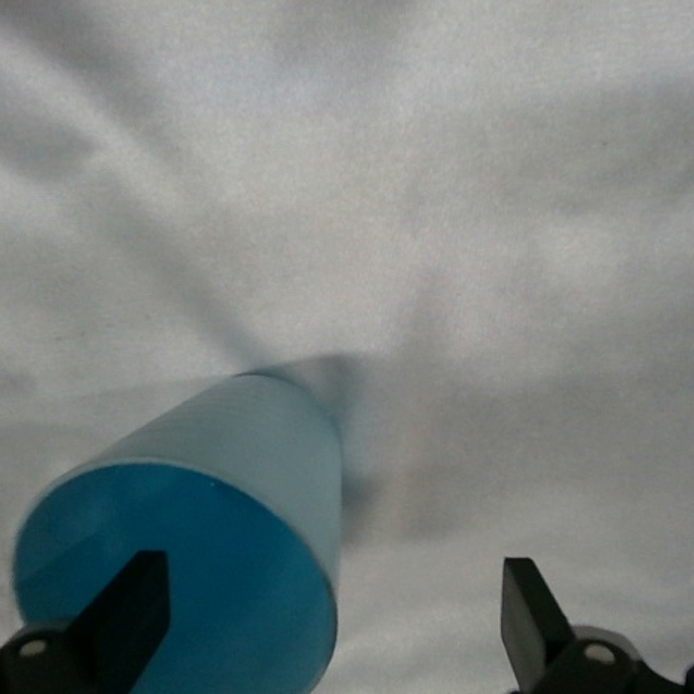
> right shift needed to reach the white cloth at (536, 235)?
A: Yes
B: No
A: Yes
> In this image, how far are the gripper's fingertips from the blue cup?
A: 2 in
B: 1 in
B: 1 in
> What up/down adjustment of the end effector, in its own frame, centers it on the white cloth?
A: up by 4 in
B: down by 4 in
A: up by 4 in
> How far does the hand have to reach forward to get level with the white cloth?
1 in.
